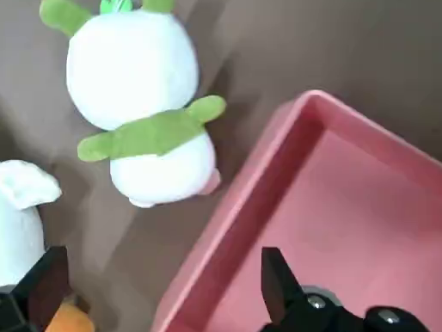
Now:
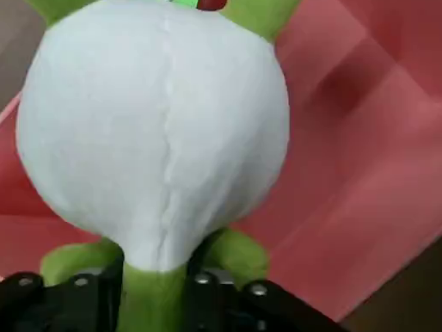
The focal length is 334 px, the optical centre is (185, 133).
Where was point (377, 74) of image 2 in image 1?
[390, 183]
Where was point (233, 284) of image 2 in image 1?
on the gripper
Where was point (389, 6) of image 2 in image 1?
[390, 155]
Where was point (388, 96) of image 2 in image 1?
[402, 196]
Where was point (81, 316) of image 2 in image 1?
on the gripper
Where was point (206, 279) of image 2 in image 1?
on the gripper
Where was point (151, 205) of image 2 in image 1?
out of view
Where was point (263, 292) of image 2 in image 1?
on the gripper
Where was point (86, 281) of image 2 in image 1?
on the gripper
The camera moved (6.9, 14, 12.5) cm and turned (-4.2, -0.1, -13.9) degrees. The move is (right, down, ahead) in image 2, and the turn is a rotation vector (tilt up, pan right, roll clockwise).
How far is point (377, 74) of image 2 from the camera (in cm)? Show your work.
Same point in image 1: (390, 183)
Lens distortion: small
Without the rotation = (390, 183) rotated by (4.2, 0.1, 13.9) degrees = (373, 206)
Shift in y = 206 − 74 = 132 px
Pixels from centre = 206 − 133 = 73 px
Depth = (focal length × move down − pixels from centre × move ahead) ÷ shift = (334 × 14 − 73 × 12.5) ÷ 132 = (4676 − 912.5) ÷ 132 = 3763.5 ÷ 132 = 28.5 cm
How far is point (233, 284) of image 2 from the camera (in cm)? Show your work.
Same point in image 1: it moves with the camera, so can't triangulate
Depth by eye ≈ 10.7 cm
